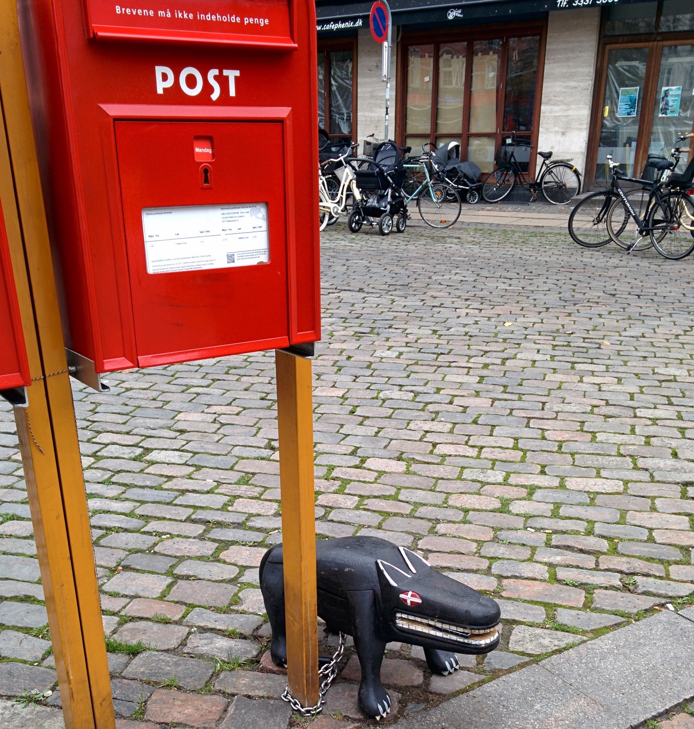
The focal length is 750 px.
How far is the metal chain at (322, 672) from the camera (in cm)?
245.1
